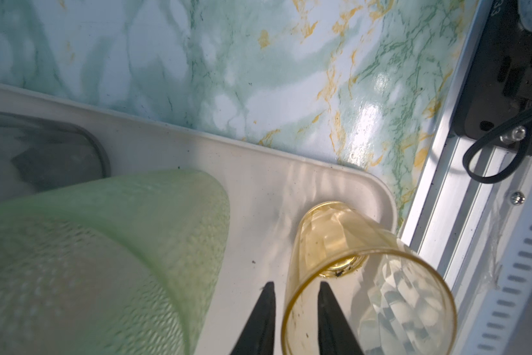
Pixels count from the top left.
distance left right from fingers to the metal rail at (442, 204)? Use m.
0.11 m right

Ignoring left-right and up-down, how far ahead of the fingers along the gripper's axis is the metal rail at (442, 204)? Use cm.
8 cm

